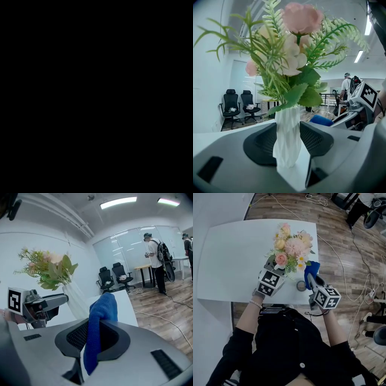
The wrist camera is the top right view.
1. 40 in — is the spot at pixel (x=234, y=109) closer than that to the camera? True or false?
False
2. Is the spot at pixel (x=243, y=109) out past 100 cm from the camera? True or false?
True
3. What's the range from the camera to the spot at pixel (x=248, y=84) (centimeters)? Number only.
202.2
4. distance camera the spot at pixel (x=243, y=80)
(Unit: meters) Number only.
1.853
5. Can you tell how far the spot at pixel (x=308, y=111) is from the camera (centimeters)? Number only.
321.7
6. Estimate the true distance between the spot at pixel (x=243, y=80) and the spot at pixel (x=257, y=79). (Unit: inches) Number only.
25.1
